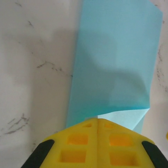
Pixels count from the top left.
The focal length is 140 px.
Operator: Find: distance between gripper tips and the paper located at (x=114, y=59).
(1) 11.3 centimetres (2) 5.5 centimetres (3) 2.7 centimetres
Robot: (2)
